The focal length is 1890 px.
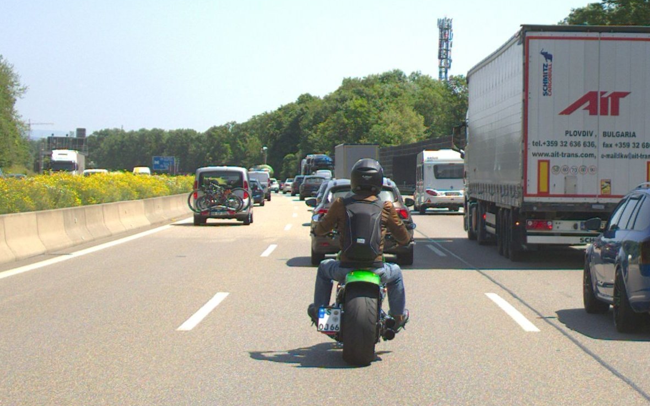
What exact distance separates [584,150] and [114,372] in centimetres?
1730

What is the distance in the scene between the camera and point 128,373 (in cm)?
1468

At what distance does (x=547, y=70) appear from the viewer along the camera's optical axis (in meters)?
30.9

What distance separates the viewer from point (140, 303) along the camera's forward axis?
73.1 feet

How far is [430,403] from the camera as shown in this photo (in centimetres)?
1281

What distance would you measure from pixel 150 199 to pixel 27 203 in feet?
59.1

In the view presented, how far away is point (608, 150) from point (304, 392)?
1823 cm

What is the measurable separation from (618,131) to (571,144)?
0.81 metres

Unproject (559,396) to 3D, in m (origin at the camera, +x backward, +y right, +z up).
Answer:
(-13.19, 1.64, -1.35)

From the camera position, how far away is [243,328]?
18.9 metres

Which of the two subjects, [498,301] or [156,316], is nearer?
[156,316]

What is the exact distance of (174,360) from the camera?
51.5 ft

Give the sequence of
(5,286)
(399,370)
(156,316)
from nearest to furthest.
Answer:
(399,370) → (156,316) → (5,286)

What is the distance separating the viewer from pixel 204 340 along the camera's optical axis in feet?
57.4

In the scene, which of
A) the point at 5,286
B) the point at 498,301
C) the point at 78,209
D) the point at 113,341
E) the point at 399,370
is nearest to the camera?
the point at 399,370

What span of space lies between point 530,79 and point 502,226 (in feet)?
28.3

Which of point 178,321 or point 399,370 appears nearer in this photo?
point 399,370

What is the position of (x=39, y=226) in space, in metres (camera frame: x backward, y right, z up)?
(-35.25, -5.28, -0.43)

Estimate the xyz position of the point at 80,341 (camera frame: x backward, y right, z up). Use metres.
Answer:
(-17.43, -2.24, -1.26)

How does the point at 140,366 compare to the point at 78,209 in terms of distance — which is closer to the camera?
the point at 140,366

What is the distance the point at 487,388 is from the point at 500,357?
7.60 ft

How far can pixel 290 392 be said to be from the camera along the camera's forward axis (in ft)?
43.5

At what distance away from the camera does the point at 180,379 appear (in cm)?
1425
